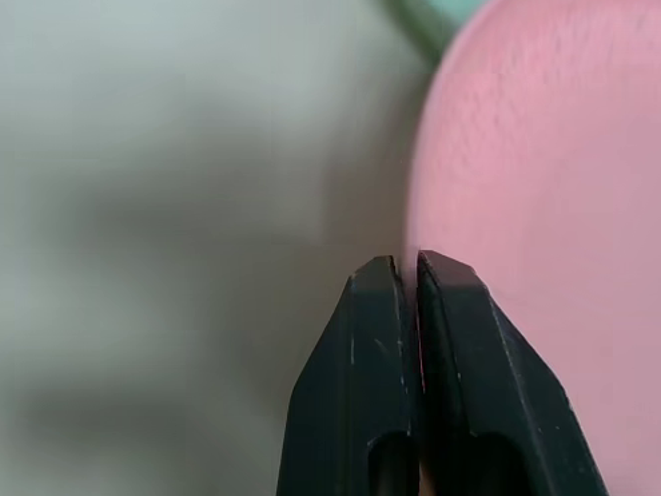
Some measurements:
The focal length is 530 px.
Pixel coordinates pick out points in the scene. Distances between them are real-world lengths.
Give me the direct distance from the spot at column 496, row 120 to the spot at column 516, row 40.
about 2.6 centimeters
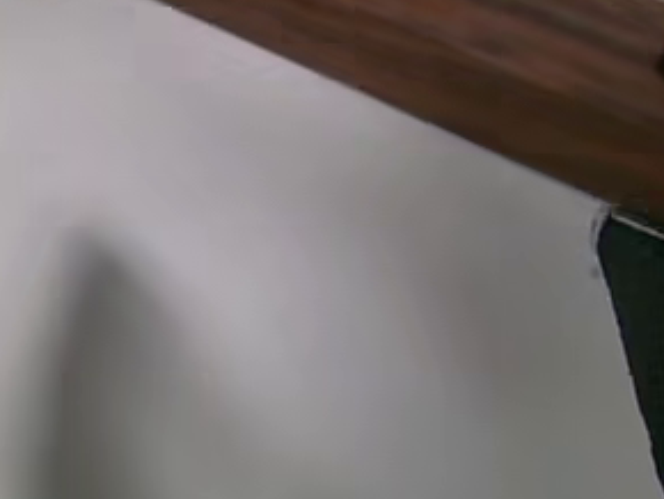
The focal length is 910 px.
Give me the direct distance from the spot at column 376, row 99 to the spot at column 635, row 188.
about 4.3 centimeters
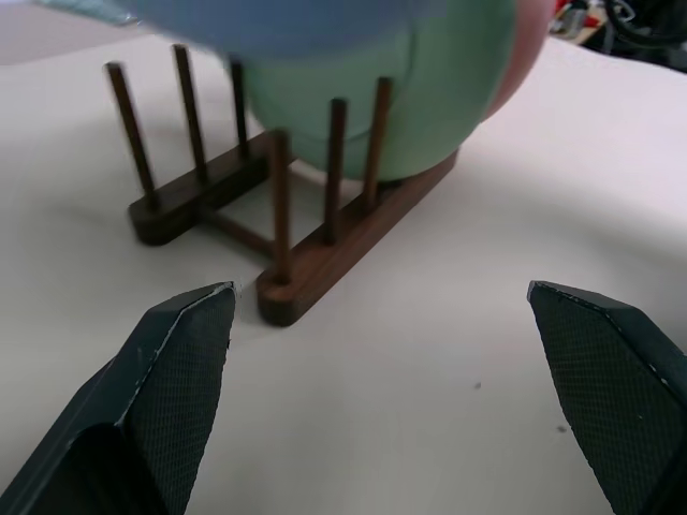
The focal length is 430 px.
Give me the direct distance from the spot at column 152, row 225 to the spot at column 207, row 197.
about 3.9 centimeters
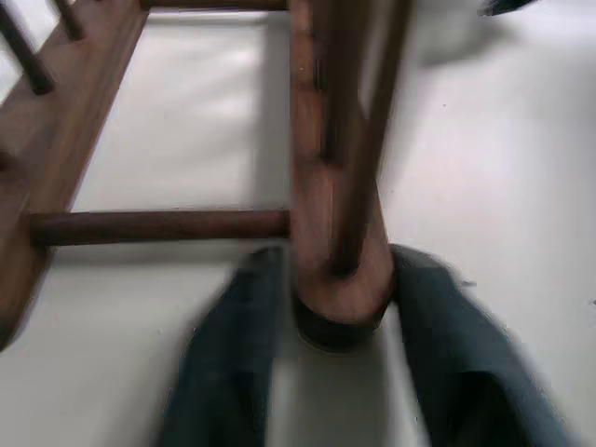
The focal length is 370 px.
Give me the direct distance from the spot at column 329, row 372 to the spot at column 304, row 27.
about 12.6 centimeters
